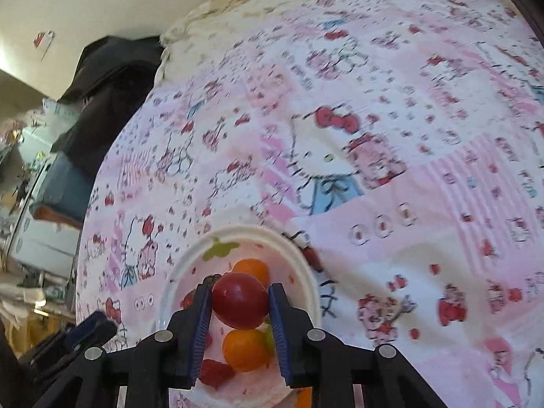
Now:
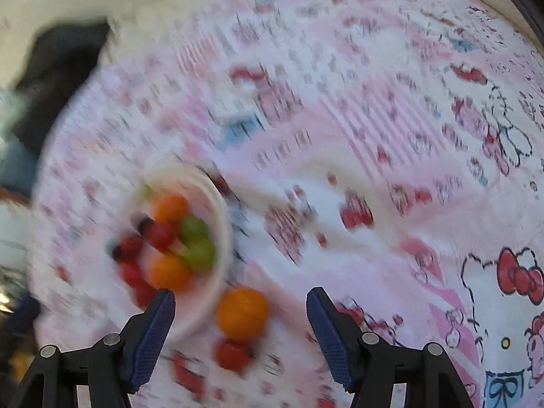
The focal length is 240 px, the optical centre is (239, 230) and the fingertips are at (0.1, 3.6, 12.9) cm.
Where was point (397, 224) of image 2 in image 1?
[486, 322]
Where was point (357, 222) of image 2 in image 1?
[451, 317]
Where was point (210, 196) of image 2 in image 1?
[296, 266]
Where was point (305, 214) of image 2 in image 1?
[404, 306]
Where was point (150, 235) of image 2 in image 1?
[221, 297]
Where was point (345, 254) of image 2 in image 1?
[433, 348]
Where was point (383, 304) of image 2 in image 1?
[458, 401]
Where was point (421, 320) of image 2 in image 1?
out of view
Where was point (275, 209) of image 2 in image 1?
[371, 296]
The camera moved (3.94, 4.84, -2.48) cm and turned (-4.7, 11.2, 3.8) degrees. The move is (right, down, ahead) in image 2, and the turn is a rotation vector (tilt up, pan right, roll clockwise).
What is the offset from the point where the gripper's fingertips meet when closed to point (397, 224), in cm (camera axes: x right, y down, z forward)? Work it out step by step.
In image 1: (486, 322)
Lens distortion: too large to triangulate
Depth: about 15.0 cm
Right of the camera: about 11.7 cm
Down from the camera: about -0.4 cm
Offset = (right, down, depth) - fingertips = (11.7, -0.4, 15.0) - (0.1, 3.6, 12.9) = (11.6, -4.0, 2.1) cm
Between the fingers? no
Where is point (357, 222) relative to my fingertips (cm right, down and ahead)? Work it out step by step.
In image 1: (451, 317)
Lens distortion: too large to triangulate
Depth: about 16.9 cm
Right of the camera: about 9.1 cm
Down from the camera: about -0.6 cm
Offset = (right, down, depth) - fingertips = (9.1, -0.6, 16.9) - (0.1, 3.6, 12.9) = (9.0, -4.2, 4.0) cm
Between the fingers? no
